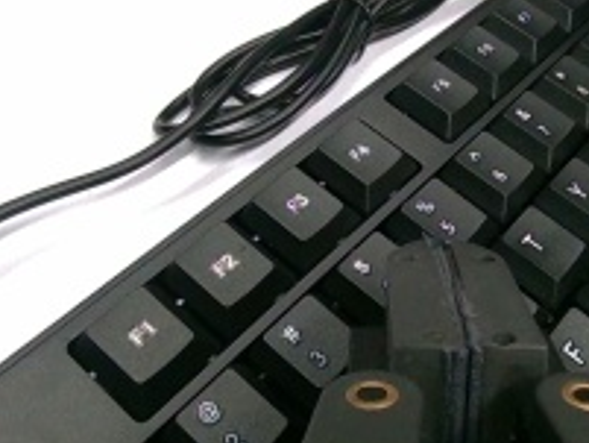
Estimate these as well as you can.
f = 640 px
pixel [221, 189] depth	0.156 meters
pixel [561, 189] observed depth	0.132 meters
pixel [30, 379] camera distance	0.109 meters
